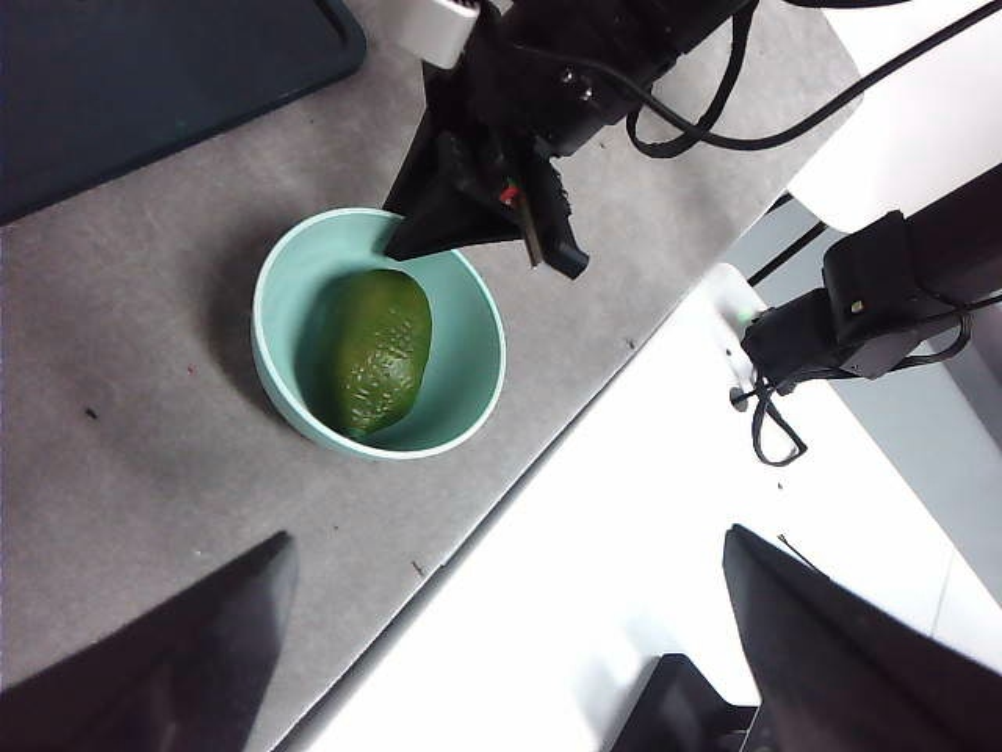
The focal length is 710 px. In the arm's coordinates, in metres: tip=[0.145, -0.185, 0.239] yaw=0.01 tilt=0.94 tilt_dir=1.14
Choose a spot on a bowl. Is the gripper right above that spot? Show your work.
Bowl: pixel (338, 243)
Going straight down, the gripper lands at: (247, 656)
Gap right in the picture ≈ 0.005 m
Gap up in the picture ≈ 0.181 m
Picture right, in the arm's axes = (cos(yaw), sin(yaw)) = (cos(0.01), sin(0.01)) = (1.000, 0.010)
Picture up, in the arm's axes = (-sin(yaw), cos(yaw)) = (-0.010, 1.000)
Move = gap right · picture right + gap up · picture up = 0.005 · (1.000, 0.010) + 0.181 · (-0.010, 1.000) = (0.003, 0.181) m
Goal = tip + move = (0.145, -0.185) + (0.003, 0.181) = (0.148, -0.004) m
Distance to move = √(0.003² + 0.181²) = 0.181 m
Lined up (within 0.02 m)? 0.181 ≥ 0.02, so no
